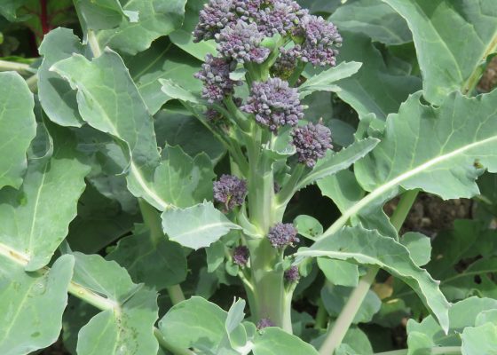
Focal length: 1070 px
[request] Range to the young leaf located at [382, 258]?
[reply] It's about 74.6 centimetres away.
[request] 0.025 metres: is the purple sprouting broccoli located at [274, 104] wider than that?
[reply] yes
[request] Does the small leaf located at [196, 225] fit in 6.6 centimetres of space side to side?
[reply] yes
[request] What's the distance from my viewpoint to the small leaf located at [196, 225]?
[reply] Somewhere near 73.3 centimetres.
